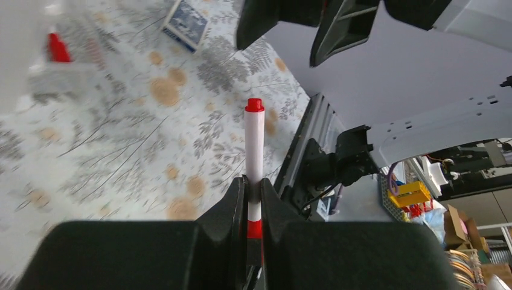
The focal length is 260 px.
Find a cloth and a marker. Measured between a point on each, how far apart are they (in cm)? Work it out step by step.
Cloth: pixel (123, 152), depth: about 29.7 cm
Marker: pixel (255, 110), depth: about 12.4 cm
Gap in the image plane: about 15.5 cm
Depth gap = 29.7 - 12.4 = 17.3 cm
Straight-line distance = sqrt(gap in the image plane^2 + depth gap^2) = sqrt(15.5^2 + 17.3^2) = 23.2 cm
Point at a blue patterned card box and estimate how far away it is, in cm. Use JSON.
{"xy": [183, 27], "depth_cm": 41.9}
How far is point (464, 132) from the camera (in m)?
0.37
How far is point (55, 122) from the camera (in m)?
0.26
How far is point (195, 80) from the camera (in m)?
0.42
